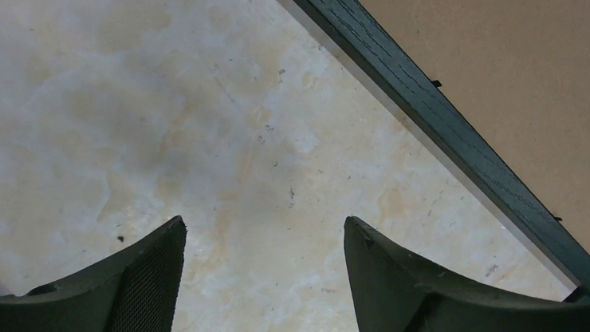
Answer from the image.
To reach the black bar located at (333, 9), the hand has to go right.
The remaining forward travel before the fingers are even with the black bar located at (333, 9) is 0.074 m.
